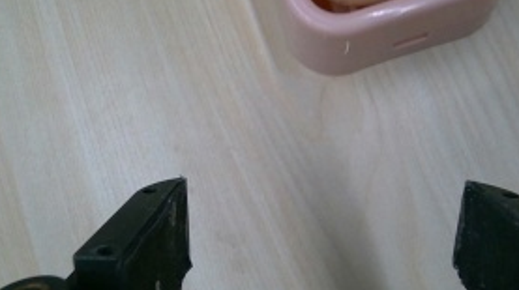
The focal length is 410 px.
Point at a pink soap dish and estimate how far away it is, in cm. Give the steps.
Pixel: (341, 42)
Edges: (283, 12), (489, 12)
Span in pixels = 489 − 283 = 206 px
True span ≈ 7.6 cm
Depth = focal length × true span / span in pixels = 410 × 7.6 / 206 = 15.1 cm
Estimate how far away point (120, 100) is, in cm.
17.4
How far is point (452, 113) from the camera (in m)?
0.161
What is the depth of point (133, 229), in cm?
7.3
